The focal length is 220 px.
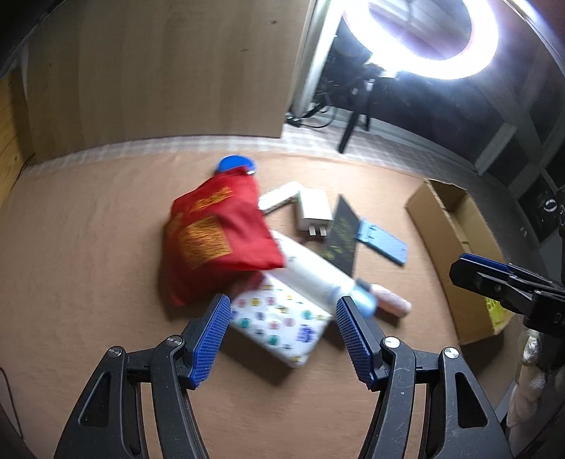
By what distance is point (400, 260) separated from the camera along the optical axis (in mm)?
253

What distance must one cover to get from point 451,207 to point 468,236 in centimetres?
7.2

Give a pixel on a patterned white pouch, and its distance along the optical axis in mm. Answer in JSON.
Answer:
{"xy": [282, 317], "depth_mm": 162}

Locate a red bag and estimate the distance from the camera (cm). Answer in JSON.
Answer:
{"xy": [215, 240], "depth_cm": 16.1}

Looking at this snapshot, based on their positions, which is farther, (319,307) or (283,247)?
(283,247)

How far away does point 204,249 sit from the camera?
157 mm

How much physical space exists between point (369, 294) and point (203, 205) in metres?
0.172

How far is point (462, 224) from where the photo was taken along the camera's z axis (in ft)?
1.100

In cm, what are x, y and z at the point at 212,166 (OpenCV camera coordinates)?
(-9.8, -10.2, 28.0)

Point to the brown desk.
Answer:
[88, 248]

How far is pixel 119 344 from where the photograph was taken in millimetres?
139

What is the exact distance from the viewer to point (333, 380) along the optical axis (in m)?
0.166

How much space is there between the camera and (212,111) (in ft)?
0.965

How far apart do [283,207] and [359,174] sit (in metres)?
0.165

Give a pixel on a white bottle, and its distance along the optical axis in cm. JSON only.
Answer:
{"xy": [315, 268], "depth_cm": 19.5}

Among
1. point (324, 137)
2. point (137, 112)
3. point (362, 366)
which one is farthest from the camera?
point (324, 137)

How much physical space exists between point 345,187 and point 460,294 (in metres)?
0.234

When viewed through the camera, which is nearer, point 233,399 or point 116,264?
point 233,399

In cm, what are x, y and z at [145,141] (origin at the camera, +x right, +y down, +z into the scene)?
(-23.7, -17.0, 29.1)

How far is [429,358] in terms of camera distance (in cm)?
6.3

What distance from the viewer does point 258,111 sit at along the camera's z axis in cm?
31.2

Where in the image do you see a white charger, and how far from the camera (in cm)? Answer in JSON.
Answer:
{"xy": [315, 212], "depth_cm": 23.9}
